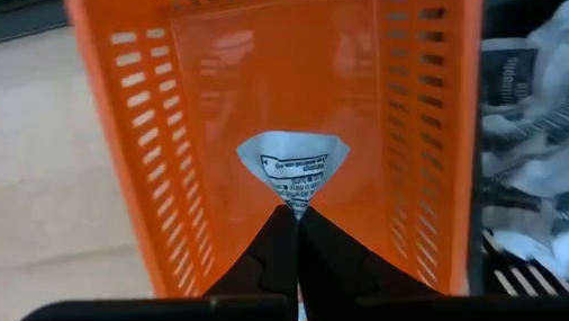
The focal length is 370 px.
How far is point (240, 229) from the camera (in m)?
0.19
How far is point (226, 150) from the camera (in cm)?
17.2
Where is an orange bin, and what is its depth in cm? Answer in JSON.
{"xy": [246, 42], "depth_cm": 15.3}
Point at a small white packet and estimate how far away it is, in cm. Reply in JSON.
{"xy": [294, 160], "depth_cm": 10.6}
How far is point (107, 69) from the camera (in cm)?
11.0
